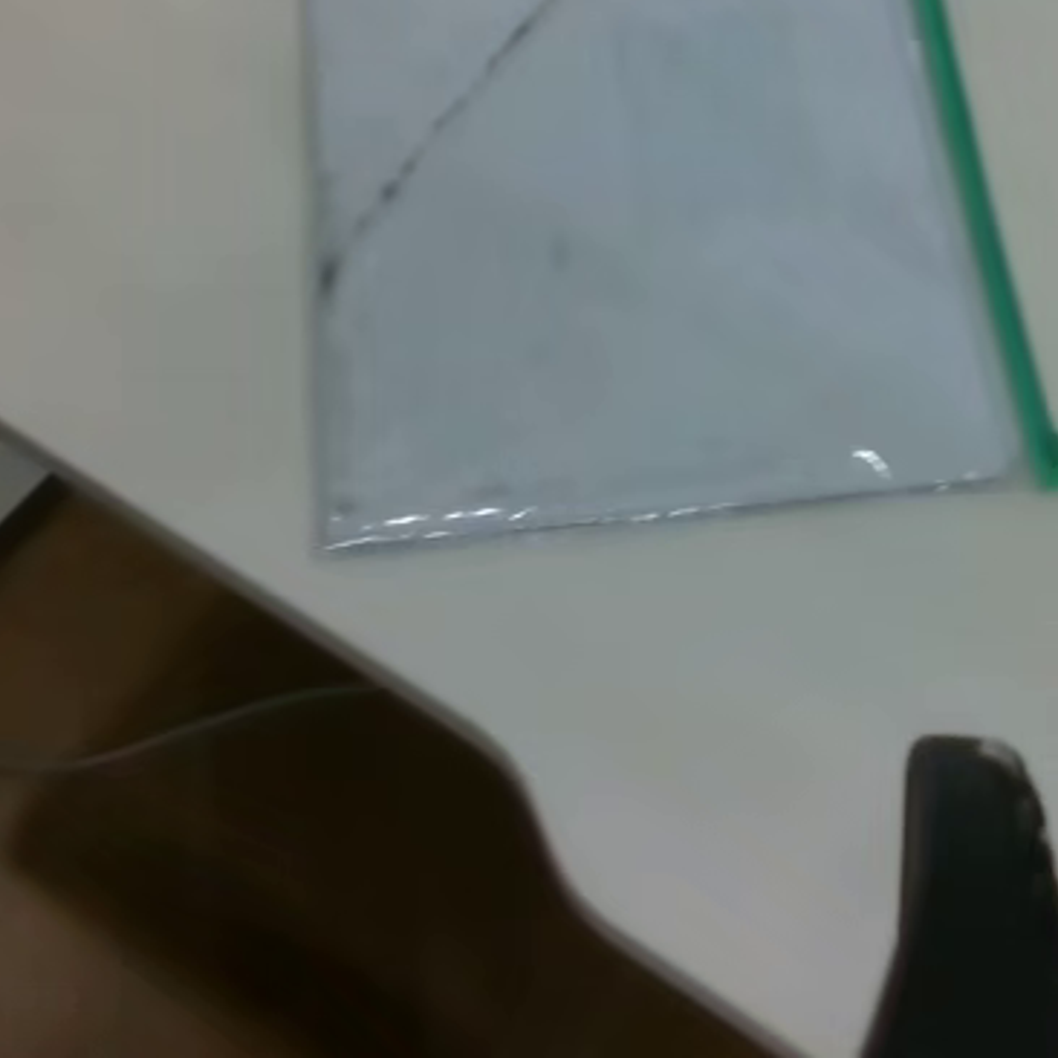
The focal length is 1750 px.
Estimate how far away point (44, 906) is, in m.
1.190
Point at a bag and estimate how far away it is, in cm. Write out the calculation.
Pixel: (646, 160)
Edge pixels: (312, 177), (968, 119)
Size in the image = √((968 - 312)² + (177 - 119)²) = 659 px
True size ≈ 22.6 cm
Depth = focal length × true size / size in the image = 1750 × 22.6 / 659 = 60.0 cm
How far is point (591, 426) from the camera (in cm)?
54.7
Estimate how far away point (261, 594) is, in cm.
51.7
